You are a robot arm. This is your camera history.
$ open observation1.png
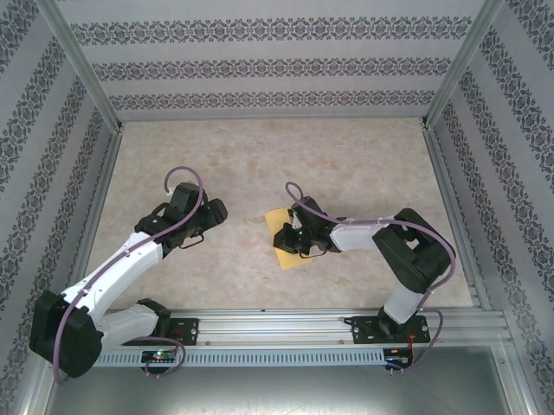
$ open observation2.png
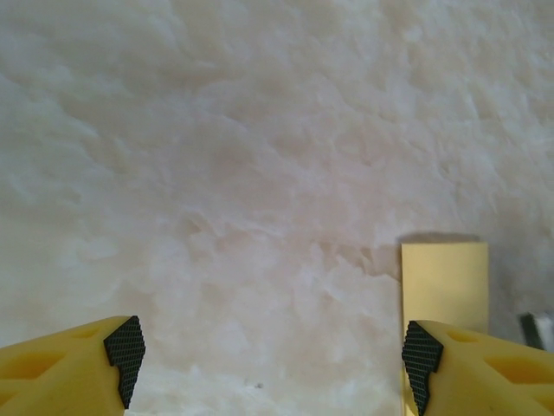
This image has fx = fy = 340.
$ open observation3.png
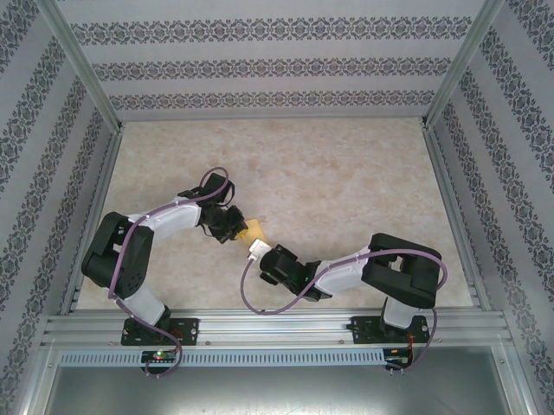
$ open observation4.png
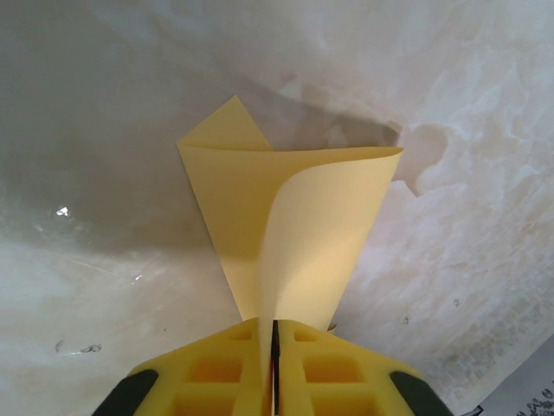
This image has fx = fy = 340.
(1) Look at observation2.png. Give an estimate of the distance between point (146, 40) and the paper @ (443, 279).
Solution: approximately 28 centimeters
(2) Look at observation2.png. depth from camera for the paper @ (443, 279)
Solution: approximately 27 centimeters
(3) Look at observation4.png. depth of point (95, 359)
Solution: approximately 11 centimeters
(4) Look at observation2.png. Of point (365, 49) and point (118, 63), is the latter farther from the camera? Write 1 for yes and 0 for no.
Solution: 0
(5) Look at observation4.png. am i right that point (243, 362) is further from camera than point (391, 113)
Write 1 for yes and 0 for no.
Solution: 0
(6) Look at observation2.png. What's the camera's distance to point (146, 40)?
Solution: approximately 21 centimeters
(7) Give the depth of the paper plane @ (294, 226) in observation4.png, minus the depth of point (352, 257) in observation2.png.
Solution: -14 centimeters
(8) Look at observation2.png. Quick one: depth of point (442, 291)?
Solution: approximately 27 centimeters
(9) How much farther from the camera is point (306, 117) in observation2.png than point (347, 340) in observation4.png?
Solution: 6 centimeters
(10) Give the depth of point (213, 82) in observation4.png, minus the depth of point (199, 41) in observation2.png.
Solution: -14 centimeters
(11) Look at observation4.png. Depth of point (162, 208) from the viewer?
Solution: approximately 9 centimeters
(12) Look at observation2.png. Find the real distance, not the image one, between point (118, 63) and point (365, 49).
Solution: approximately 19 centimeters
